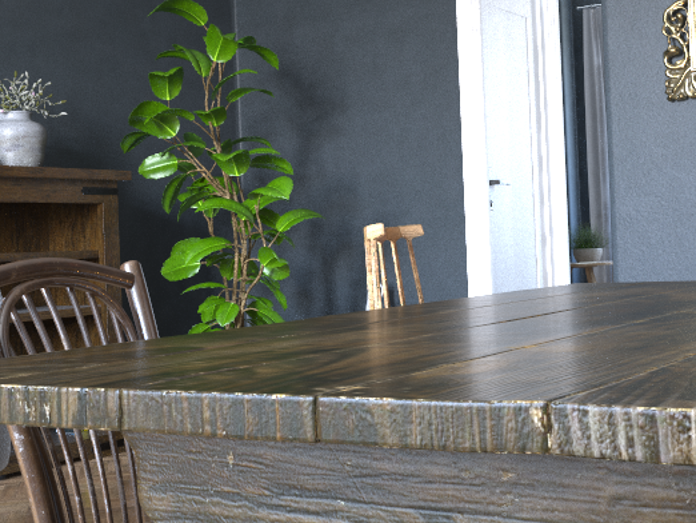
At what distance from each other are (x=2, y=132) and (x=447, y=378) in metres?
4.13

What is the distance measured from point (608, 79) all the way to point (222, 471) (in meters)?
3.28

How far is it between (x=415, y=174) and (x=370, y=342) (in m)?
4.67

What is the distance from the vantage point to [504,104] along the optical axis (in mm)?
5950

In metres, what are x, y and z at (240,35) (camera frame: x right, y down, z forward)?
(-0.57, -1.21, 6.34)

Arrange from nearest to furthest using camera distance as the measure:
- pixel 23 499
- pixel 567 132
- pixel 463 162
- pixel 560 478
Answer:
pixel 560 478
pixel 23 499
pixel 463 162
pixel 567 132

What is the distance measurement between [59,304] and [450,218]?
185cm

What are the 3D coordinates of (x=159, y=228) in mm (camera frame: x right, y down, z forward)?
(-919, -161, 5824)

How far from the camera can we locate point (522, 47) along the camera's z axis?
6147 millimetres

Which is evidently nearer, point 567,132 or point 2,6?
point 2,6

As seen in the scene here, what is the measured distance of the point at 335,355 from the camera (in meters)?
1.02

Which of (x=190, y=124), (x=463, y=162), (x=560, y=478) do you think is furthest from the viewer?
(x=190, y=124)

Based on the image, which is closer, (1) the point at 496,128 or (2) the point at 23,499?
(2) the point at 23,499

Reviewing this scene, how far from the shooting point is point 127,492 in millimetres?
4138

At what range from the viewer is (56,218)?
16.9 ft

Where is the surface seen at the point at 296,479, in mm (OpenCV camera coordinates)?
(-41, 178, 974)

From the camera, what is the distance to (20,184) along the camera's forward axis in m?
4.56

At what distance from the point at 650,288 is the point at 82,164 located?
3.87 meters

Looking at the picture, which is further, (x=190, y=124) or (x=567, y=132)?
(x=567, y=132)

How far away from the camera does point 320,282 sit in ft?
20.0

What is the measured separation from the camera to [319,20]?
6053 mm

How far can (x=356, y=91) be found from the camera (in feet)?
19.5

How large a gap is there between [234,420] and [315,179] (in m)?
5.34
